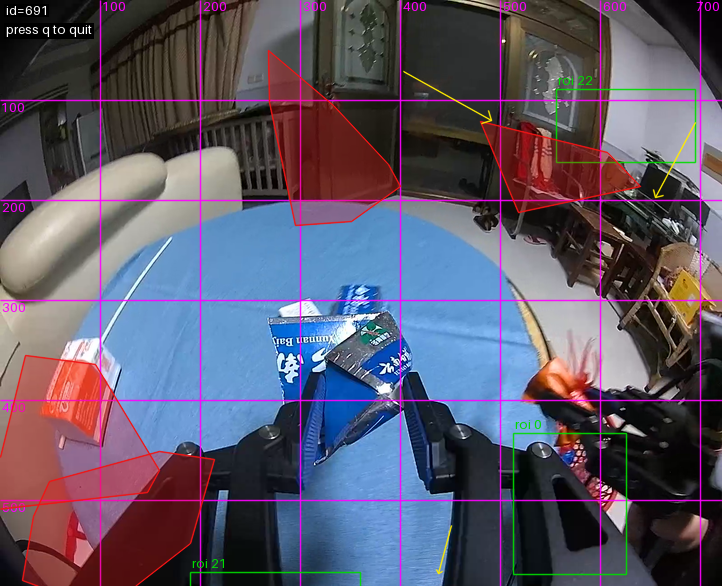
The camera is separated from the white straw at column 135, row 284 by 43 cm.
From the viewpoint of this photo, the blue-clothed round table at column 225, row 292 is 42 cm away.
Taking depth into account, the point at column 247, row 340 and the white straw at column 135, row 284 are 34 cm apart.
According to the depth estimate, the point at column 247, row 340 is 35 cm from the camera.
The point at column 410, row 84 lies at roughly 176 cm from the camera.
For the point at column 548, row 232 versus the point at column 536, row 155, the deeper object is the point at column 548, row 232.
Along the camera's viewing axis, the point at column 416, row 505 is 21 cm out.
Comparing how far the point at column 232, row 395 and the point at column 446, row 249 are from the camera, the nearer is the point at column 232, row 395.
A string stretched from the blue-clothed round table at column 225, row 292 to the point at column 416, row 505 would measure 41 cm.
